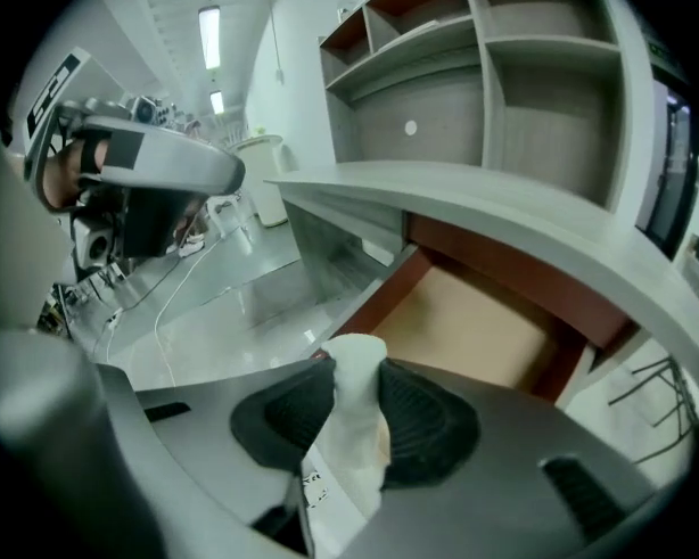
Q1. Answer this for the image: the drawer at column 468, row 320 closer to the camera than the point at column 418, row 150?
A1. Yes

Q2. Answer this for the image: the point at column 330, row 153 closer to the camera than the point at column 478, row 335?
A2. No

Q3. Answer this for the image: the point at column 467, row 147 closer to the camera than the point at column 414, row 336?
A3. No

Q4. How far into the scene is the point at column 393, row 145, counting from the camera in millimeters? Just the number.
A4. 528

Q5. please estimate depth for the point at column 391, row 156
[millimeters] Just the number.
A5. 562

